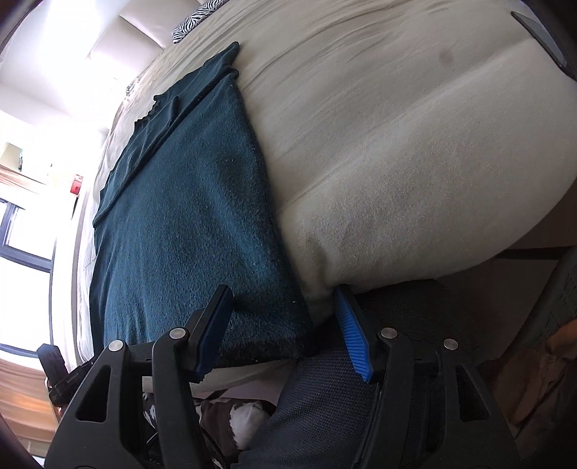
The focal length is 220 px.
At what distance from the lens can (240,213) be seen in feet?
0.482

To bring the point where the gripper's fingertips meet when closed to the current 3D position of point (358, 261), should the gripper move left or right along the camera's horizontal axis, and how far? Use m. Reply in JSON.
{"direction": "right", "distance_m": 0.036}

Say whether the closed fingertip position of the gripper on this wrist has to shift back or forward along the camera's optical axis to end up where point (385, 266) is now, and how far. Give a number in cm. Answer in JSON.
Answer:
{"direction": "back", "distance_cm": 2.7}

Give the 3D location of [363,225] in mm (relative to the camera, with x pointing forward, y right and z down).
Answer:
(110, 41, -3)

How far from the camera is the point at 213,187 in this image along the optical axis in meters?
0.177

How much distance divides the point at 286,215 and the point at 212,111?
180 mm

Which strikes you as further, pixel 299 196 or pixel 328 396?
pixel 299 196

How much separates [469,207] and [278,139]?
0.137 m

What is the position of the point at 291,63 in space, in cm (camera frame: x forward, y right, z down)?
(18.6, 0.8, -17.6)

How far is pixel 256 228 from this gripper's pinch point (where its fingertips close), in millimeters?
42

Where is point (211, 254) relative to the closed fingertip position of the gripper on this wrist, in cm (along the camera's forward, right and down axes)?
(3.0, -5.5, -1.9)

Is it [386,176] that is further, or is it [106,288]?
[106,288]

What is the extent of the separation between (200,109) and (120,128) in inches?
30.85

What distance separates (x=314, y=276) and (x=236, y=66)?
0.303m

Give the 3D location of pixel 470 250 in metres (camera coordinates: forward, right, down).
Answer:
(0.085, 0.096, 0.010)

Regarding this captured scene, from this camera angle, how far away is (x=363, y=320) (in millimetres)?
82

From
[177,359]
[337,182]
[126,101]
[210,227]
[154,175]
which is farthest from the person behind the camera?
[126,101]

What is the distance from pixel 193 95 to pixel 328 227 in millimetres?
319

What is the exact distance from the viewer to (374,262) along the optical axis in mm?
104

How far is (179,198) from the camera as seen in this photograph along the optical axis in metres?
0.206

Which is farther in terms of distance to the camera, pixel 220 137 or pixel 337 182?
pixel 220 137

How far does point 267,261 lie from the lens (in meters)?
0.125

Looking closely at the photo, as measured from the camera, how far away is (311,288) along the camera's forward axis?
116 mm

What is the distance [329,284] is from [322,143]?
0.296 ft

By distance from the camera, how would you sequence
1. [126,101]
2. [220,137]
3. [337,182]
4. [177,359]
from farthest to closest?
[126,101]
[220,137]
[337,182]
[177,359]

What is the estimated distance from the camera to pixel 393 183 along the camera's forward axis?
104 millimetres

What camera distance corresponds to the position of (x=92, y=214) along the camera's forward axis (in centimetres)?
49.7
